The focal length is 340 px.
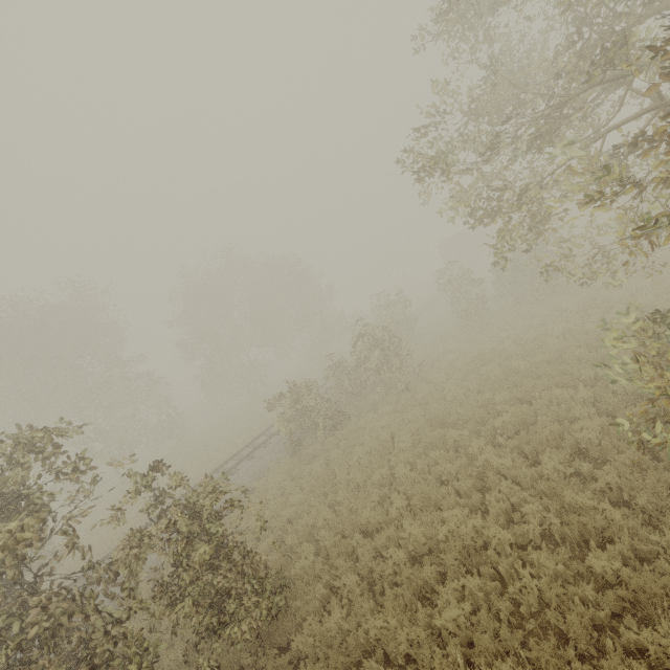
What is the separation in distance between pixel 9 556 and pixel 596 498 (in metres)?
9.87

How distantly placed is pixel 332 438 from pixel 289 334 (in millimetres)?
19350

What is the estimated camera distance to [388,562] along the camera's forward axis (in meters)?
6.91

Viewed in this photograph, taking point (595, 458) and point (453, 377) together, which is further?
point (453, 377)

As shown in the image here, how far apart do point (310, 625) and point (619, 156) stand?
11.1 m

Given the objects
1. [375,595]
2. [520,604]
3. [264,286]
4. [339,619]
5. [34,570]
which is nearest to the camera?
[520,604]

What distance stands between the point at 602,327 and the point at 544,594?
448 centimetres

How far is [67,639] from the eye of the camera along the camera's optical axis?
5.60 m

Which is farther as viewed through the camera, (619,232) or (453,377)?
(453,377)

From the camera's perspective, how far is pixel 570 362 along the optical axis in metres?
10.7

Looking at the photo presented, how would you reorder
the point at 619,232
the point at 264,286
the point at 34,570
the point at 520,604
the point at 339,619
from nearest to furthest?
the point at 619,232, the point at 520,604, the point at 339,619, the point at 34,570, the point at 264,286

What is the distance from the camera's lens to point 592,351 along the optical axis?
11.0 metres

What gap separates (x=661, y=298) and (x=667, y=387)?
384 inches

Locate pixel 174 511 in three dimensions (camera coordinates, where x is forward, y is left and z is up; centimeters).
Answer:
(579, 278, -305)

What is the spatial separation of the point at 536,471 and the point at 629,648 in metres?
3.44

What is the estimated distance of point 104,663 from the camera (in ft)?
17.9

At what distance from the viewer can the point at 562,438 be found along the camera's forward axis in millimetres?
8617

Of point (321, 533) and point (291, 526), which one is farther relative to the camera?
point (291, 526)

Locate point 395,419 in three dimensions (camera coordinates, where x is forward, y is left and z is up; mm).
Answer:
(13656, -2454, -3435)

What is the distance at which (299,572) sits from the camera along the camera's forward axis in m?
7.95

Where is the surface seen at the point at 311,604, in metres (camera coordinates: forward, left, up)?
(7.10, 0.50, -5.71)

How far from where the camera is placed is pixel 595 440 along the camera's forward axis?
24.4 ft

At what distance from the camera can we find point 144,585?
10625mm
